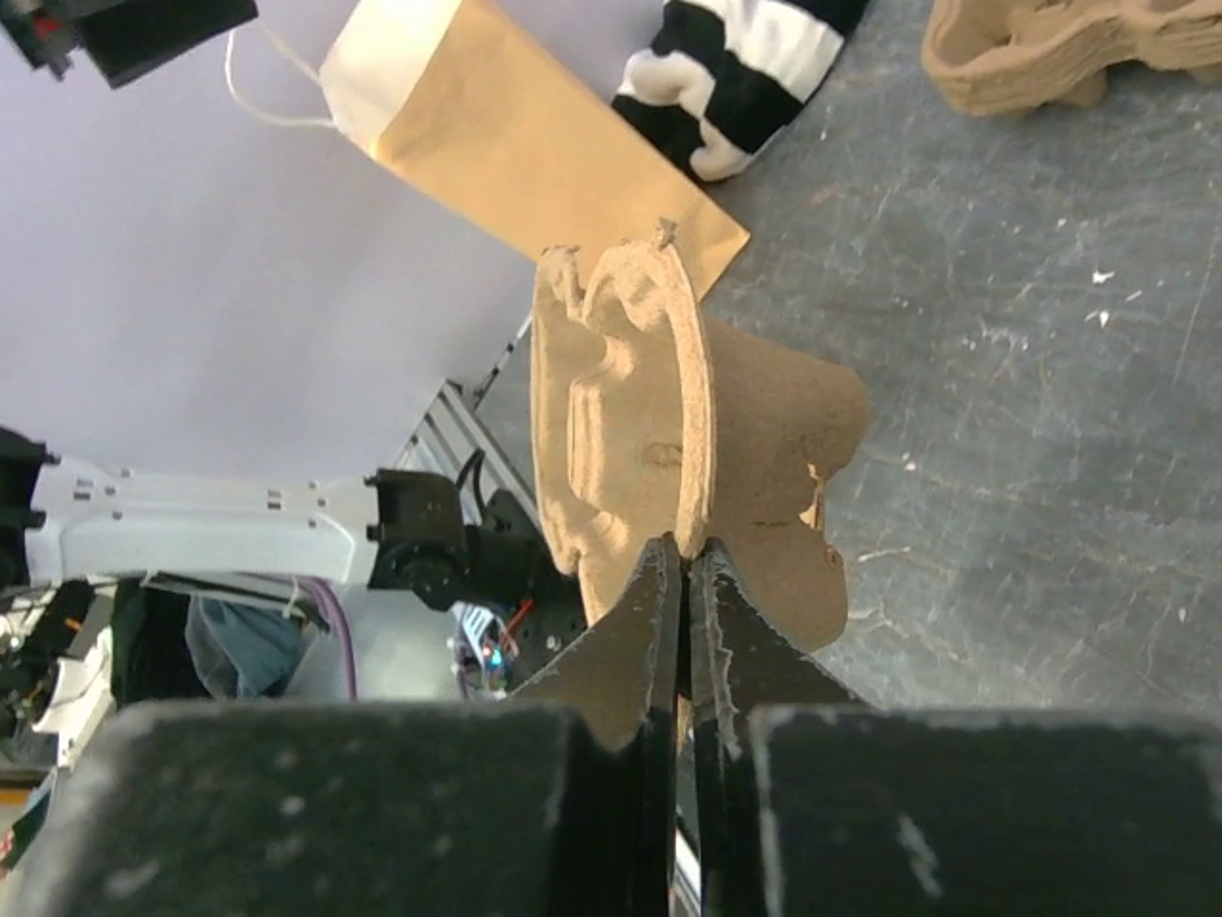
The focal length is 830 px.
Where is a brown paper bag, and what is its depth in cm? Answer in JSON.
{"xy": [449, 94], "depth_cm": 49.2}
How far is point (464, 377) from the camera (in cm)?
92.2
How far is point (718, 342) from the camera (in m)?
0.160
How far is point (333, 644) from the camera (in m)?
0.884
